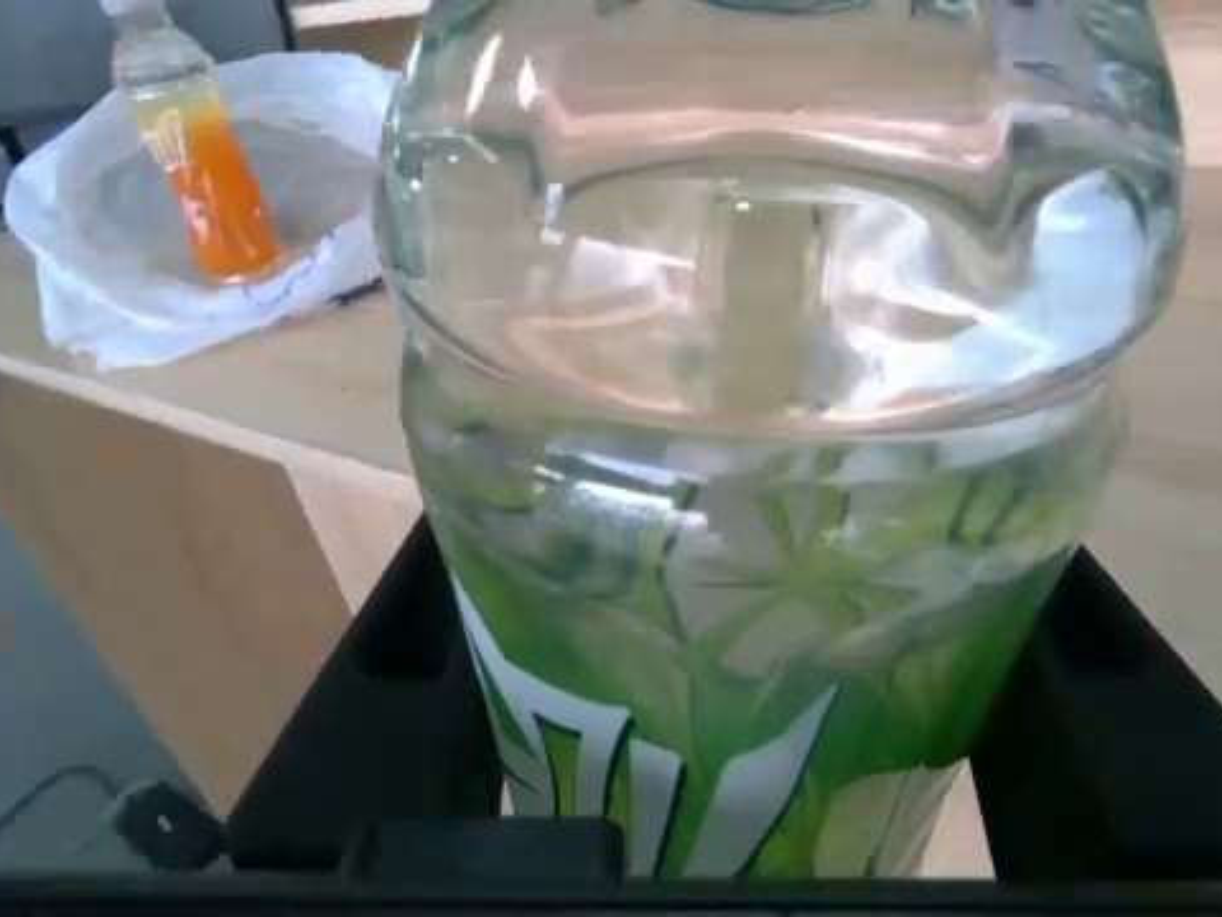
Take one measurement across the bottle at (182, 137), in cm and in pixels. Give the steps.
Physical span ≈ 6.6 cm
Opposite edges: (150, 153), (226, 117)
Span in the image = √((226 − 150)² + (153 − 117)²) = 84 px
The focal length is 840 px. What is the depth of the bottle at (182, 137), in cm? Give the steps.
Depth = focal length × physical span / span in the image = 840 × 6.6 / 84 = 66.0 cm
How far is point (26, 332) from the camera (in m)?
0.662
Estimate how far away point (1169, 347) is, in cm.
39.3
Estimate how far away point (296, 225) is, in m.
0.712
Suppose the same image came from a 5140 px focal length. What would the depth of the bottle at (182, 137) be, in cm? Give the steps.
Depth = focal length × physical span / span in the image = 5140 × 6.6 / 84 = 403.9 cm
